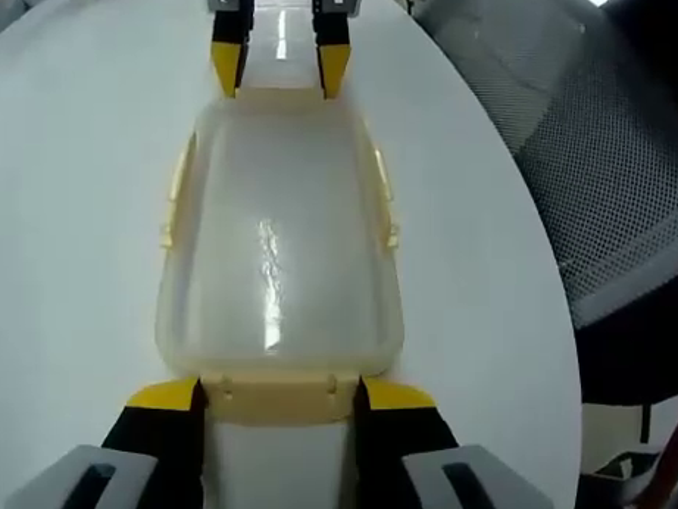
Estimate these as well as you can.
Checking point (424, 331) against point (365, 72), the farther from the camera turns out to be point (365, 72).
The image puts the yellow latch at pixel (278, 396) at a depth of 11.0 centimeters.
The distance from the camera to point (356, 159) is 18.6 centimeters.
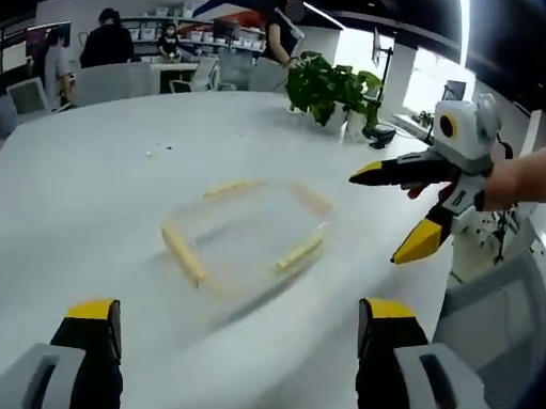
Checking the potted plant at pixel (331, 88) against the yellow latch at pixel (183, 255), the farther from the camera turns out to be the potted plant.
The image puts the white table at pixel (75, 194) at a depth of 26.6 centimeters.
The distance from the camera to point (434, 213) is 16.6 centimeters.
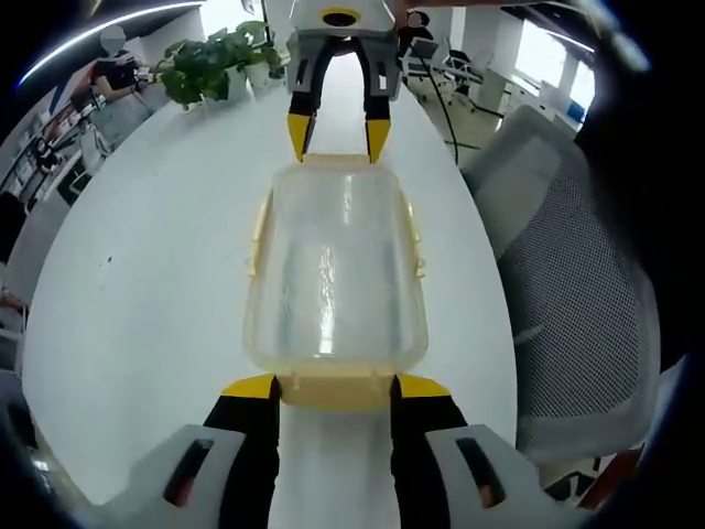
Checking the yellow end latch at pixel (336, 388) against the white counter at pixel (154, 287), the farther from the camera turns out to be the white counter.
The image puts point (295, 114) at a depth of 18.1 centimeters.
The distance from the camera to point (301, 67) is 15.6 centimeters.
